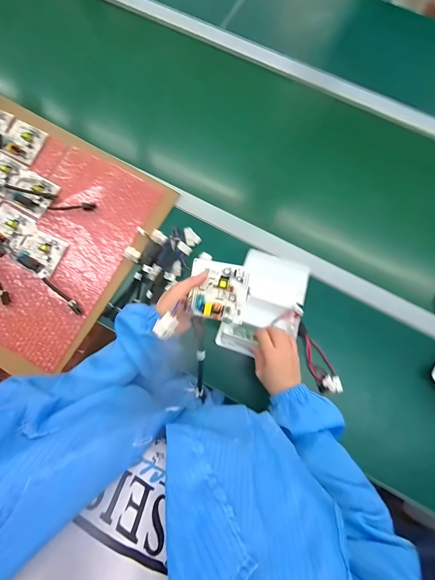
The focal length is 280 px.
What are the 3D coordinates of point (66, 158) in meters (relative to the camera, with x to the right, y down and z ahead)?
(-0.345, -0.300, 0.648)

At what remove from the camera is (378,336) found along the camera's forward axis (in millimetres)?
665

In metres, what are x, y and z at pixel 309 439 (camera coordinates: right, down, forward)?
(0.127, 0.208, 0.394)

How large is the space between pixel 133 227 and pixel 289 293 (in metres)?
0.357

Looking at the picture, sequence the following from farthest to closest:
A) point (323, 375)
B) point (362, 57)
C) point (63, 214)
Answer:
point (362, 57) → point (63, 214) → point (323, 375)

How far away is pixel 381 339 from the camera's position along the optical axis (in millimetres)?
659

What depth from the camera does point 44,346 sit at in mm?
566

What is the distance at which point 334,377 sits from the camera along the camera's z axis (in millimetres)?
554

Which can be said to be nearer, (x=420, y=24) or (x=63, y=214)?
(x=63, y=214)

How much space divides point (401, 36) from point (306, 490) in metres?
1.493

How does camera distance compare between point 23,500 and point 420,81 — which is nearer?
point 23,500

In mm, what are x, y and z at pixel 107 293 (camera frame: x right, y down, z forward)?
(-229, 7, 592)

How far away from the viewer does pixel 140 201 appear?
62.9 centimetres

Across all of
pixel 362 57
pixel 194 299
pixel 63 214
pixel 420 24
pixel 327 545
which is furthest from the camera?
pixel 362 57

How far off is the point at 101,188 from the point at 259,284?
1.328 ft

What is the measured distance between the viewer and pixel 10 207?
0.619 metres

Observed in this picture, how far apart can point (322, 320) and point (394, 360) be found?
0.216 meters

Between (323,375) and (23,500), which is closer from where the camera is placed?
(23,500)

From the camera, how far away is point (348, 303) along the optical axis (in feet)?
2.475

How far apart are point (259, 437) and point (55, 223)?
0.589m

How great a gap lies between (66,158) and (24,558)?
2.315 feet

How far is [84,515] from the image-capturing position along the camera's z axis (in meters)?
0.200

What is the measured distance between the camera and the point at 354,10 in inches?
41.07
